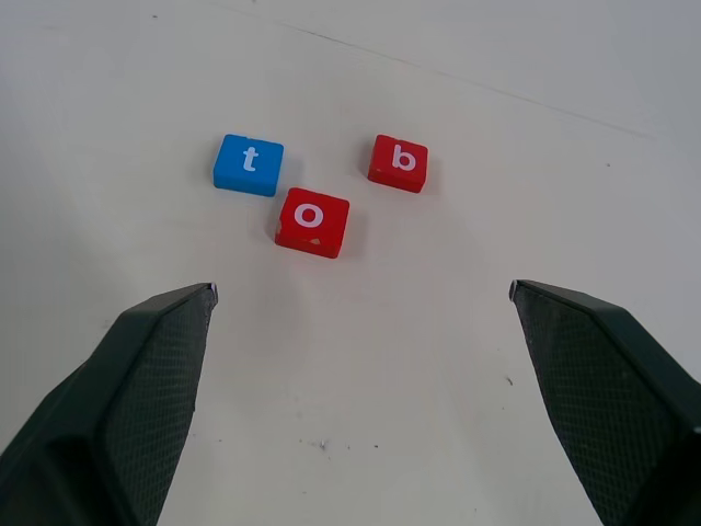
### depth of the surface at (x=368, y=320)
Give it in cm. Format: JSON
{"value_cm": 19.3}

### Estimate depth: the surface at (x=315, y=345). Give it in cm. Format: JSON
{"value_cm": 18.2}

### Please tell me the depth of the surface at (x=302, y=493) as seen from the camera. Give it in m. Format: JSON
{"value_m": 0.151}

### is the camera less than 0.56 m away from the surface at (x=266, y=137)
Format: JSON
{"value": true}

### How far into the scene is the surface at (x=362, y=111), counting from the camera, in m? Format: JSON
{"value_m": 0.270}

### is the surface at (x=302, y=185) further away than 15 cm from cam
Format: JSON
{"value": true}

